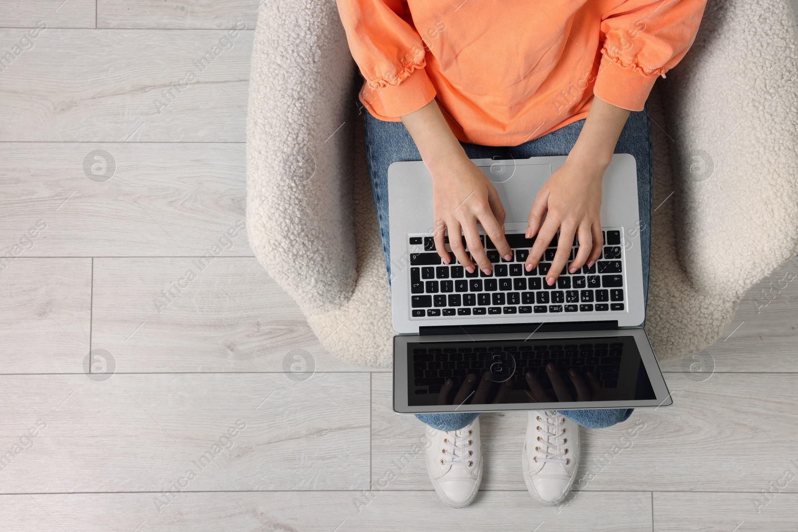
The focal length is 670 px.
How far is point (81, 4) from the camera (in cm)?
124.2
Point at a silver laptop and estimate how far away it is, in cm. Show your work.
Position in the image: (519, 307)
Edges: (393, 276), (646, 338)
Size in pixels = √((646 − 393)² + (338 − 276)²) = 260 px
True size ≈ 32.9 cm
Depth = focal length × true size ÷ size in pixels = 670 × 32.9 ÷ 260 = 84.8 cm
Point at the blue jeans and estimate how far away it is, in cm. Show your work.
Position in the image: (547, 144)
Edges: (365, 111), (646, 300)
Size in pixels = √((646 − 365)² + (300 − 111)²) = 339 px
True size ≈ 44.6 cm
Depth = focal length × true size ÷ size in pixels = 670 × 44.6 ÷ 339 = 88.1 cm
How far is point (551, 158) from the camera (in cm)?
85.9
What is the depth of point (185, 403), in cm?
117.4
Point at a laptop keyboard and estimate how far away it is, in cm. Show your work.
Position in the image: (514, 282)
Edges: (411, 284), (625, 280)
Size in pixels = √((625 − 411)² + (284 − 280)²) = 214 px
True size ≈ 27.1 cm
Depth = focal length × true size ÷ size in pixels = 670 × 27.1 ÷ 214 = 84.8 cm
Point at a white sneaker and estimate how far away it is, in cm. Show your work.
Position in the image: (550, 455)
Edges: (548, 505), (551, 410)
Size in pixels = √((551 − 548)² + (505 − 410)²) = 95 px
True size ≈ 16.0 cm
Depth = focal length × true size ÷ size in pixels = 670 × 16.0 ÷ 95 = 112.8 cm
